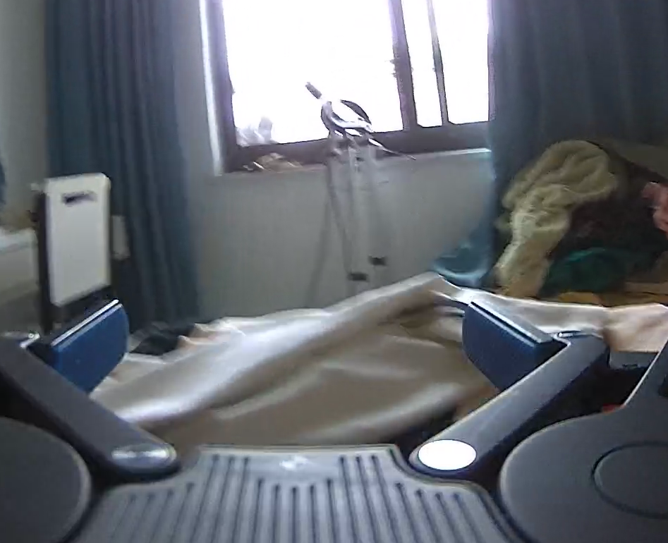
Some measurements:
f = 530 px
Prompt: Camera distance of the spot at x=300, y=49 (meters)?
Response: 2.06

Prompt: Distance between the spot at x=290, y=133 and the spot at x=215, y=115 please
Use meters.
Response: 0.33

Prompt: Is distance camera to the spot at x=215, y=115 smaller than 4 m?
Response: yes

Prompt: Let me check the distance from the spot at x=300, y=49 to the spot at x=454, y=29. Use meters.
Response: 0.65

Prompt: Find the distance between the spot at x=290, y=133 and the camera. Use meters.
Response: 2.15

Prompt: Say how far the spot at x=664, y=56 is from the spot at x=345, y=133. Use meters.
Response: 1.24

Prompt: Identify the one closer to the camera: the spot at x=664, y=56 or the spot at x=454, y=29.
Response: spot at x=664, y=56

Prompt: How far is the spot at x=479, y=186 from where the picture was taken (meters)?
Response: 1.87

